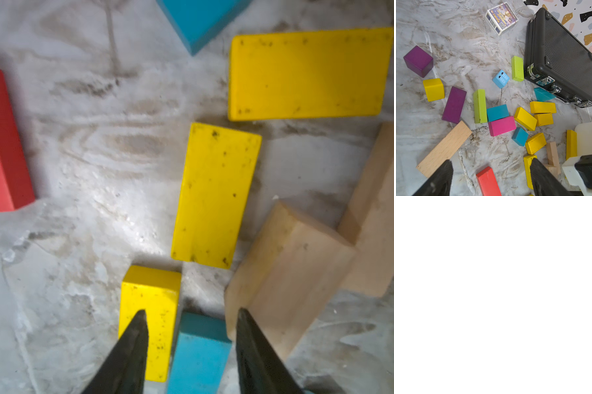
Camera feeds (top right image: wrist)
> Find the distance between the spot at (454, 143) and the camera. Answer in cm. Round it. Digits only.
18
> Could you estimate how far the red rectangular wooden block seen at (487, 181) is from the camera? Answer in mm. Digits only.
190
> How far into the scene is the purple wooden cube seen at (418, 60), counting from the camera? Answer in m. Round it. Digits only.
0.17
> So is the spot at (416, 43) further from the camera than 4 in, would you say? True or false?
True.
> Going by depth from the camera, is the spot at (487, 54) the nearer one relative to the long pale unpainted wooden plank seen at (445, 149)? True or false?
False.
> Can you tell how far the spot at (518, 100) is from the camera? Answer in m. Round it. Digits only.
0.29
